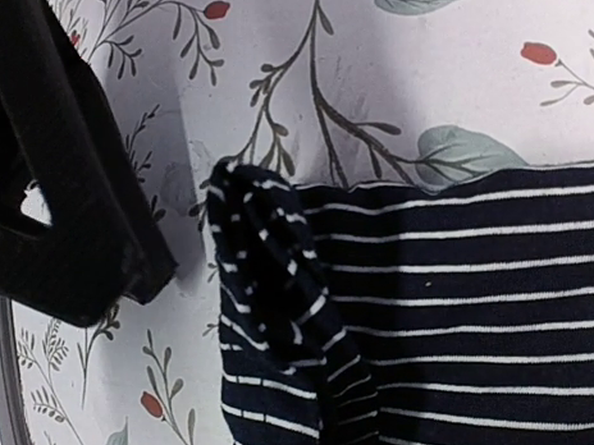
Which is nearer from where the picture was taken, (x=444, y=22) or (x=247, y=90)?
(x=444, y=22)

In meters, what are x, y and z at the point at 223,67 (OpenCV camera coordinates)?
(-0.022, -0.048, 0.127)

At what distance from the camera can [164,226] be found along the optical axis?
0.133m

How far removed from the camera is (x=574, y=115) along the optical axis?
7.9 centimetres

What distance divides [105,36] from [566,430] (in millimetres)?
205

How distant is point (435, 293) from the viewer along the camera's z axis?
0.284 ft

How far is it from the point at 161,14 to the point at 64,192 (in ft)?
0.374

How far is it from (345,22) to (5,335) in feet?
0.776

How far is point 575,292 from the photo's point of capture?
72 millimetres

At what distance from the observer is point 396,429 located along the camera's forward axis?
8.6cm

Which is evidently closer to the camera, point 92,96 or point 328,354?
point 328,354

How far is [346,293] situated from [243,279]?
27mm

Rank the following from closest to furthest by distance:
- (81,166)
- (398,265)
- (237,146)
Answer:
(81,166), (398,265), (237,146)

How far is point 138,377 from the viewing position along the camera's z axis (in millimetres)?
132

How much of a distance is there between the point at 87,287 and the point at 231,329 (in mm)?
30

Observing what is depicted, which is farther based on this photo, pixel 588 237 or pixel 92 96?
pixel 92 96

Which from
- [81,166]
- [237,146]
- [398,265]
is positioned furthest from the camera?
[237,146]

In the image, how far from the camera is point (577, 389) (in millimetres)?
68

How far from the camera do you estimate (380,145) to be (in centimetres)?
10.1

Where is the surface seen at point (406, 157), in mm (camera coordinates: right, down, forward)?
(25, -15, 97)

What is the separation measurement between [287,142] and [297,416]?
0.229 ft

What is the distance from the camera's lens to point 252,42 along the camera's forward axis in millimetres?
123

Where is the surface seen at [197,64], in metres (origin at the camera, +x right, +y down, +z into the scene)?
(-0.032, -0.052, 0.133)
